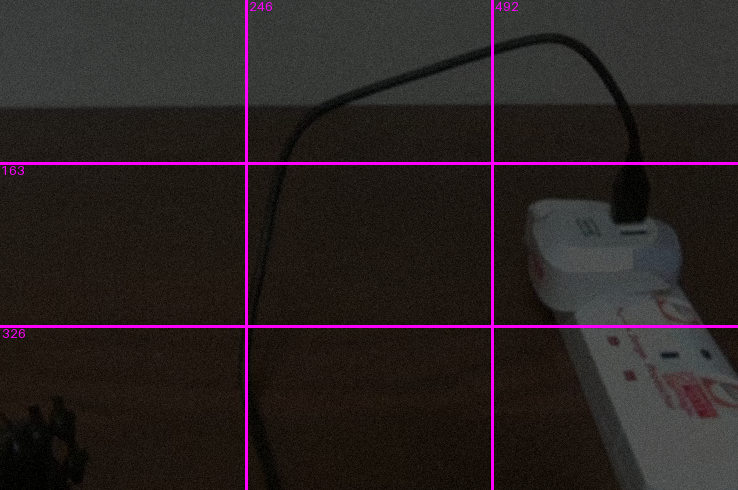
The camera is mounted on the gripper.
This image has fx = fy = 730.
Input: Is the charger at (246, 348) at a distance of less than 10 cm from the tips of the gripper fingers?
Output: Nope.
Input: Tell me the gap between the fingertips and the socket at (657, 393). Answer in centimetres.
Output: About 23.4 cm.
